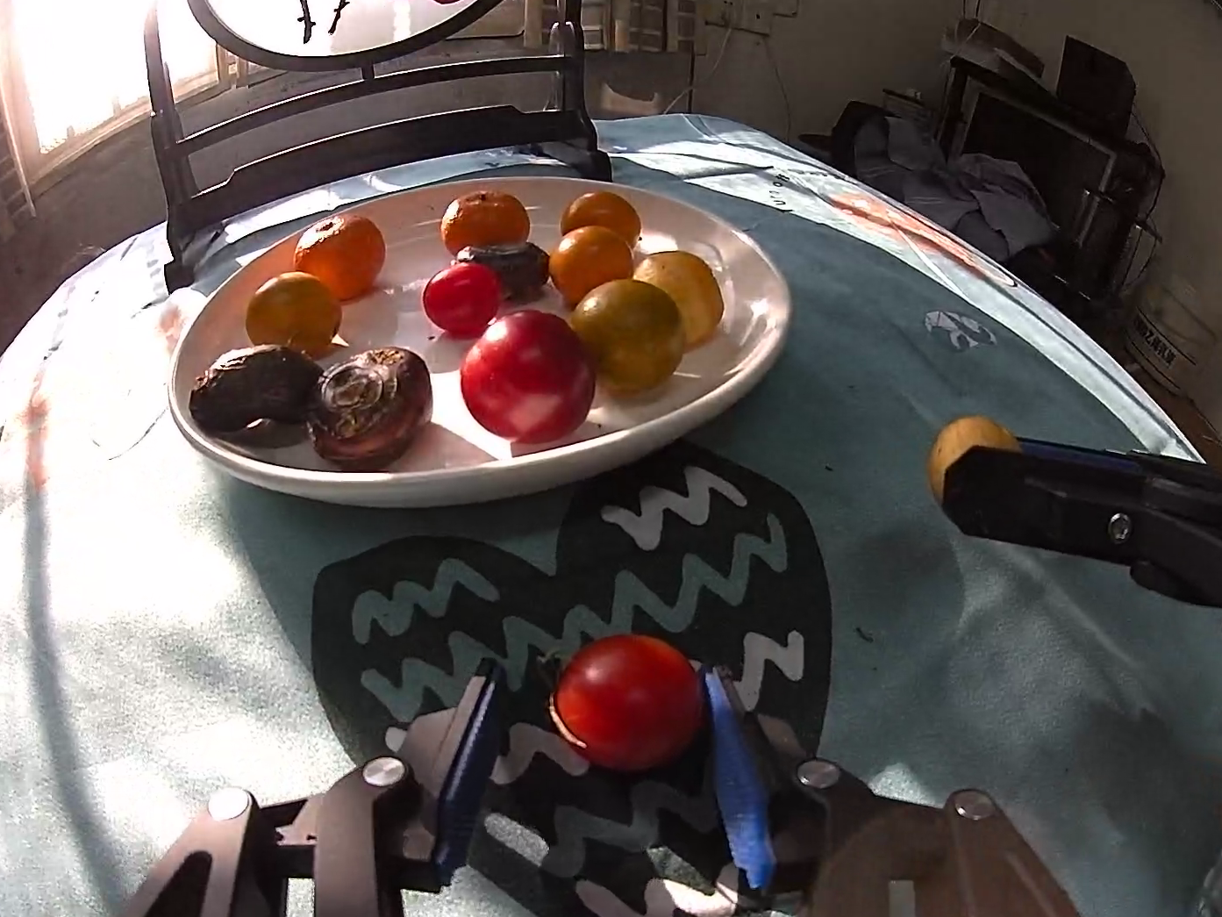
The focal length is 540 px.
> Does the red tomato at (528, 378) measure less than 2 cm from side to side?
No.
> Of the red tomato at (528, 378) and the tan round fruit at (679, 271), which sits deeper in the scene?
Comparing the tan round fruit at (679, 271) and the red tomato at (528, 378), the more distant object is the tan round fruit.
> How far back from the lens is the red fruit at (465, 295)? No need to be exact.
The z-distance from the camera to the red fruit at (465, 295) is 19 cm.
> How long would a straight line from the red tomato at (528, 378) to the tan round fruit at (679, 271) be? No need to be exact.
The segment joining the red tomato at (528, 378) and the tan round fruit at (679, 271) has a length of 8 cm.
